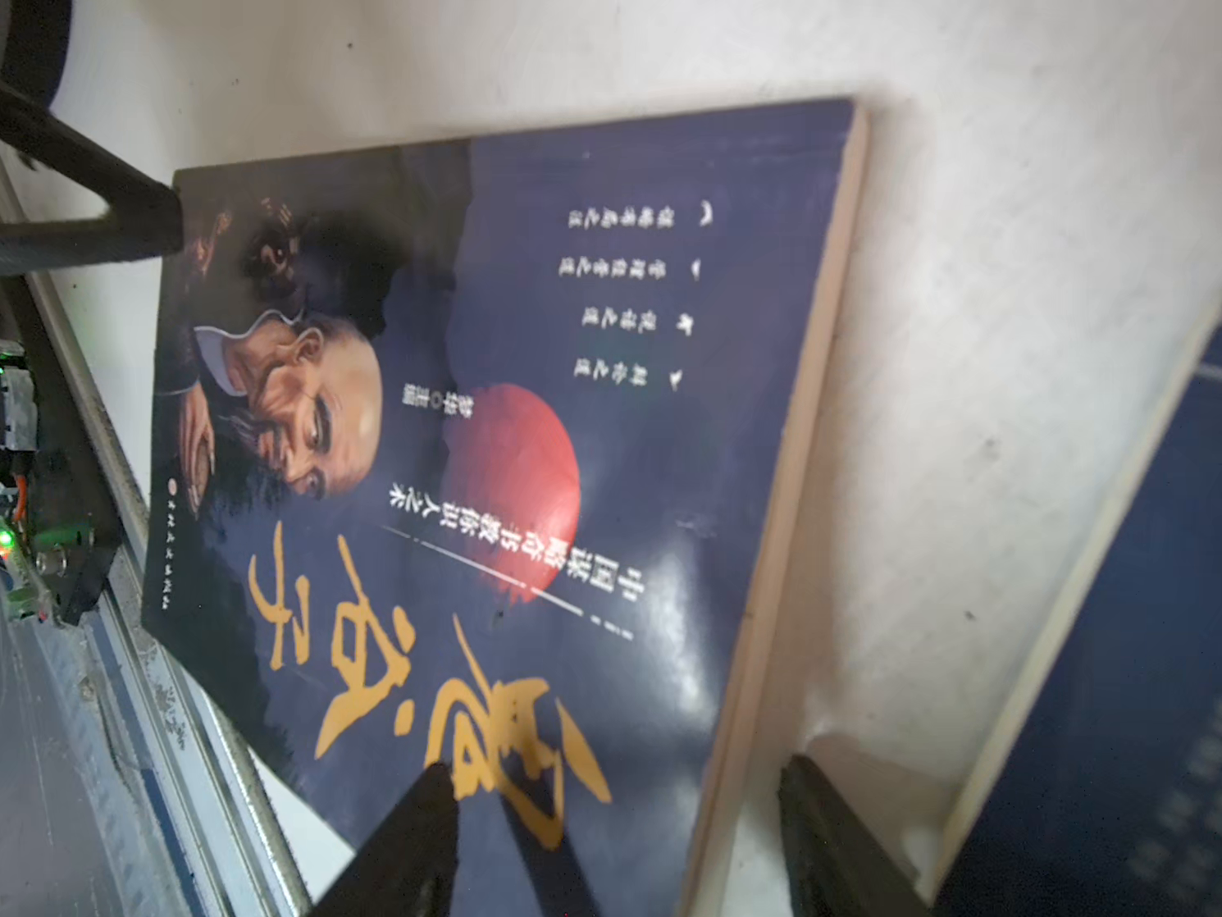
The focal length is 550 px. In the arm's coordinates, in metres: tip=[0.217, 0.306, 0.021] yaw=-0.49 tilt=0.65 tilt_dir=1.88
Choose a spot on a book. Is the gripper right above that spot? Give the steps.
Book: pixel (489, 363)
Where the gripper would land: (612, 796)
Error right in the picture ≈ -0.028 m
Error up in the picture ≈ 0.072 m
Picture right, in the arm's axes = (cos(yaw), sin(yaw)) = (cos(-0.49), sin(-0.49)) = (0.882, -0.471)
Picture up, in the arm's axes = (-sin(yaw), cos(yaw)) = (0.471, 0.882)
Move = error right * picture right + error up * picture up = -0.028 * (0.882, -0.471) + 0.072 * (0.471, 0.882) = (0.009, 0.077) m
Target = tip + move = (0.217, 0.306) + (0.009, 0.077) = (0.226, 0.383) m
Length of the move = sqrt(0.009^2 + 0.077^2) = 0.078 m
Lined up (within 0.02 m)? 0.078 >= 0.02, so no
